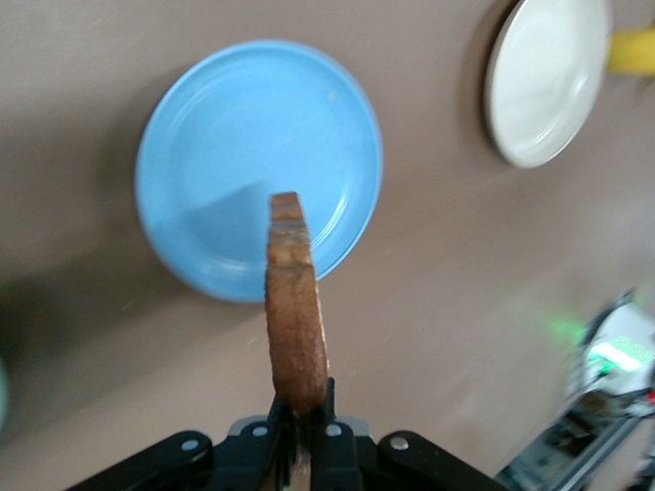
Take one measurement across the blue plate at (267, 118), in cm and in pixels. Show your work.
True size ≈ 21.0 cm
Edges: (139, 214), (376, 124)
Size in the image = sqrt((376 - 139)^2 + (214 - 124)^2) = 254 px
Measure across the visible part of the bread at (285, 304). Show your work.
True size ≈ 1.8 cm
Edges: (265, 307), (317, 301)
Size in the image = sqrt((317 - 265)^2 + (307 - 301)^2) = 52 px
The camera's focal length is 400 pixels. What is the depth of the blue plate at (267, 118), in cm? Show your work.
Distance = focal length * true size / size in the image = 400 * 21.0 / 254 = 33.1 cm
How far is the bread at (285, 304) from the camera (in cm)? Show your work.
Distance = focal length * true size / size in the image = 400 * 1.8 / 52 = 13.8 cm
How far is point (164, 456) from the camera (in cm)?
10.4
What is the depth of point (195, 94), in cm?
27.5
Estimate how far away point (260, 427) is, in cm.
11.9
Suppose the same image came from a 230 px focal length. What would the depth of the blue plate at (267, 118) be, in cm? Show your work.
Distance = focal length * true size / size in the image = 230 * 21.0 / 254 = 19.0 cm
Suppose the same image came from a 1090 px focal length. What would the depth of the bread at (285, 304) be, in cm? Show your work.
Distance = focal length * true size / size in the image = 1090 * 1.8 / 52 = 37.7 cm
